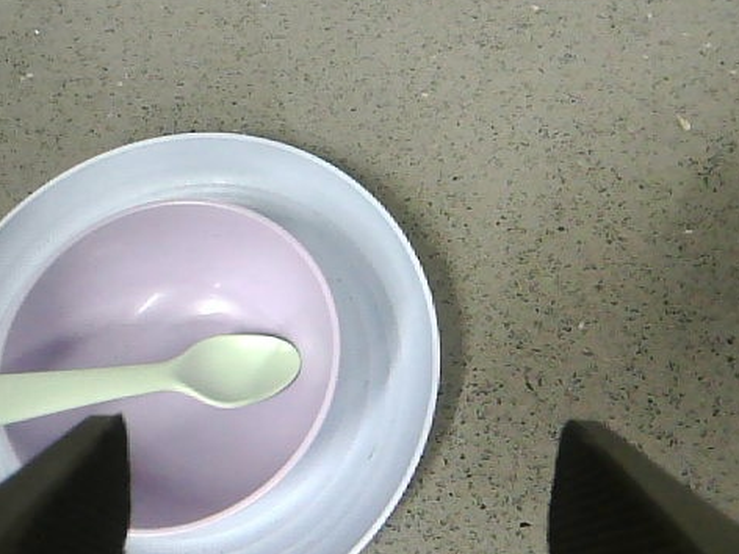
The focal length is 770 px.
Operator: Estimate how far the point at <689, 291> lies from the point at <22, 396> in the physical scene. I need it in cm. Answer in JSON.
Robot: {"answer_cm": 28.7}
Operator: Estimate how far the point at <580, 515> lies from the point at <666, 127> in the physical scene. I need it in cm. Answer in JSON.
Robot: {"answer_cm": 33.0}
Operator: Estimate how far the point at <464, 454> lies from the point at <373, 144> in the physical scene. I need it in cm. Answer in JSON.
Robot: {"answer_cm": 16.6}
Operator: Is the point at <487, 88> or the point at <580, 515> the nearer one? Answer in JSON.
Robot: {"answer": "point at <580, 515>"}
